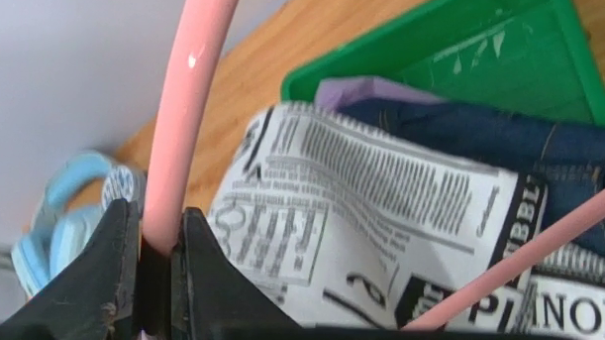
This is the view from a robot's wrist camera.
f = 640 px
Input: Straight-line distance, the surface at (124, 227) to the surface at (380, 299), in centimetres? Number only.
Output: 28.7
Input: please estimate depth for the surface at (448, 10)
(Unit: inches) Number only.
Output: 21.8
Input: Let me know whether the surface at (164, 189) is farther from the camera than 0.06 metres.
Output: Yep
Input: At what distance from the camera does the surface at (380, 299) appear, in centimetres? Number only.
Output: 39.4
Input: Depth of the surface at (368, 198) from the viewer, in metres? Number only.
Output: 0.462
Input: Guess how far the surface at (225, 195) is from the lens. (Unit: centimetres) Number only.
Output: 44.0
